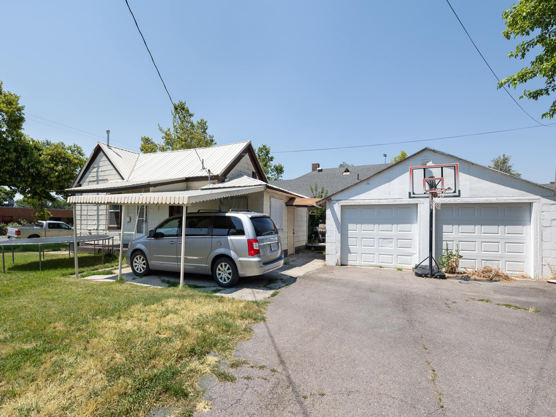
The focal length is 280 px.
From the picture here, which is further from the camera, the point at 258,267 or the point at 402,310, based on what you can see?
the point at 258,267

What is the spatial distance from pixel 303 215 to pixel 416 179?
7302 mm

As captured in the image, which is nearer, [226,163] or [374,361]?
[374,361]

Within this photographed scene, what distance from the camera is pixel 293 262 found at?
1158 centimetres

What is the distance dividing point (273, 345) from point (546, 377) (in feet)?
10.4

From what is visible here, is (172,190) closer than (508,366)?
No

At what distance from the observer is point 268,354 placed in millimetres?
3647

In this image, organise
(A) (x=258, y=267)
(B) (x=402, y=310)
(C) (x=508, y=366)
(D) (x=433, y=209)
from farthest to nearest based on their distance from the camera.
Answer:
(D) (x=433, y=209)
(A) (x=258, y=267)
(B) (x=402, y=310)
(C) (x=508, y=366)

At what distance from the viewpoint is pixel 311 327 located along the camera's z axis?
15.1 feet

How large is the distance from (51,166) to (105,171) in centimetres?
700

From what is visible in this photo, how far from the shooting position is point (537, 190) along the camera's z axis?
8579 mm

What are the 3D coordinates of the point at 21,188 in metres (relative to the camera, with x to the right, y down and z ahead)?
(-16.73, -1.28, 18.58)

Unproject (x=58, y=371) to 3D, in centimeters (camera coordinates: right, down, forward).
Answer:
(-233, 173, 304)

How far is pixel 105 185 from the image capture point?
35.9ft

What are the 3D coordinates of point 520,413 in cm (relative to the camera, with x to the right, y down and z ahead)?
(219, 185, 252)

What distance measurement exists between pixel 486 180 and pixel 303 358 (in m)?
8.94

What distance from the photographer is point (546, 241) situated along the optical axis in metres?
8.44

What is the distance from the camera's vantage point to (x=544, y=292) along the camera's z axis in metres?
7.00

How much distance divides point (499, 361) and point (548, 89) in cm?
873

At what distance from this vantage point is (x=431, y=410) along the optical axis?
2556mm

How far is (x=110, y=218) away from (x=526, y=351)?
1616 centimetres

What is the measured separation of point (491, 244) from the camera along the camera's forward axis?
9135 millimetres

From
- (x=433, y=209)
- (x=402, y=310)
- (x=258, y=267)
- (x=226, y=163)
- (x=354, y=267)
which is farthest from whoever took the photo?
(x=226, y=163)
